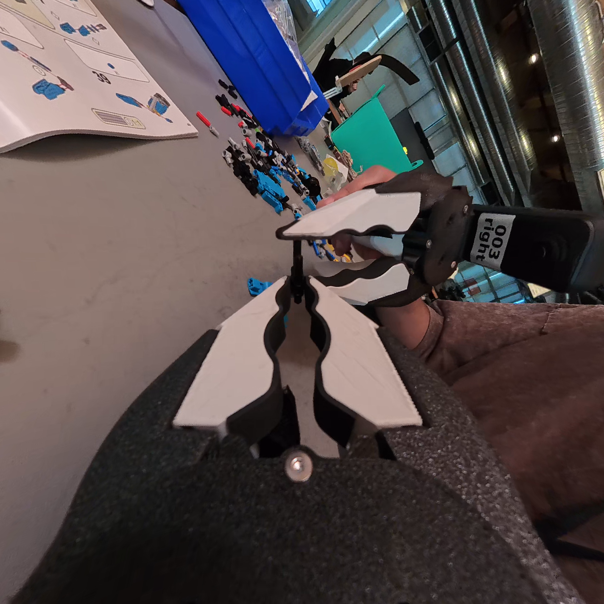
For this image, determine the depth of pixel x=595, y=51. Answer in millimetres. 2276 mm.
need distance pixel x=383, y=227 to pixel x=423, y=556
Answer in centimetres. 15.6 cm.
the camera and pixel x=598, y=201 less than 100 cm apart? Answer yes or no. No.
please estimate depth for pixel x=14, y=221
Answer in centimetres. 10.9 cm.
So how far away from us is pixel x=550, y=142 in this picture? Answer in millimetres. 3761 mm.
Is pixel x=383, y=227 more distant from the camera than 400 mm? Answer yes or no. No.
